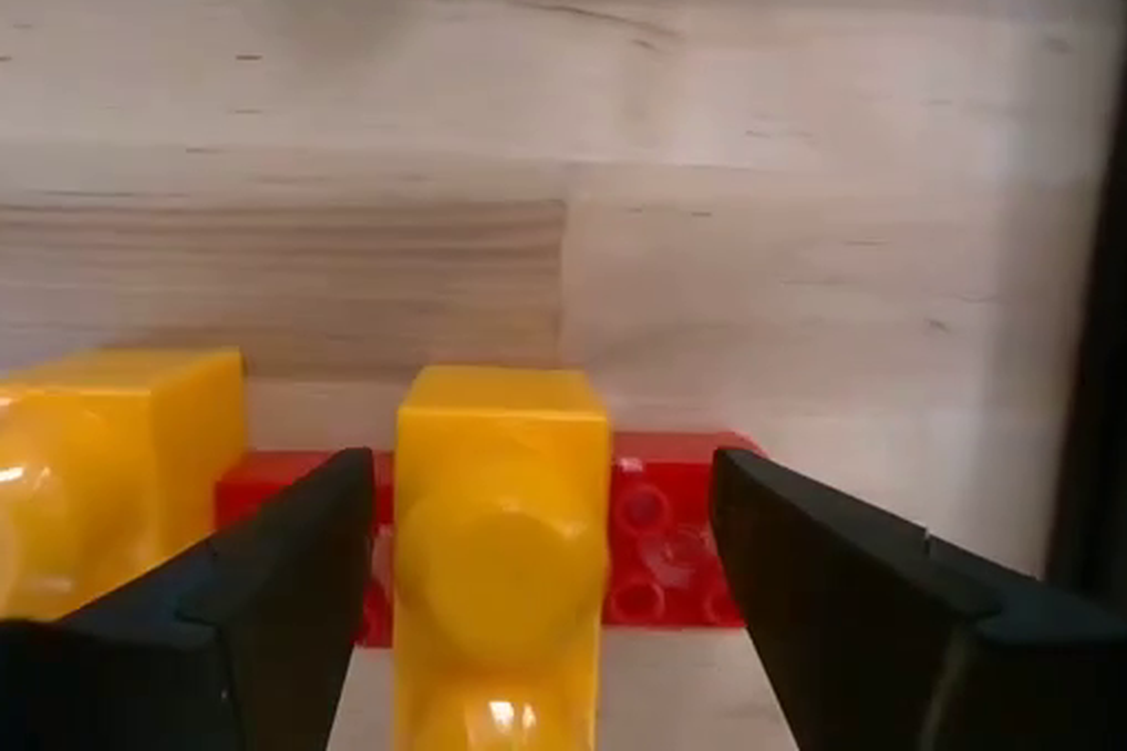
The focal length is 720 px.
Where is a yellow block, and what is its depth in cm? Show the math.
Location: (501, 428)
Edges: (397, 558), (607, 558)
Apparent size = 607 - 397 = 210 px
Real size: about 2.7 cm
Distance from the camera = focal length * real size / apparent size = 720 * 2.7 / 210 = 9.3 cm
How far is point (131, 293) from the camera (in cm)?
14.2
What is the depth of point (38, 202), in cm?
13.9
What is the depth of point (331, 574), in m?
0.08
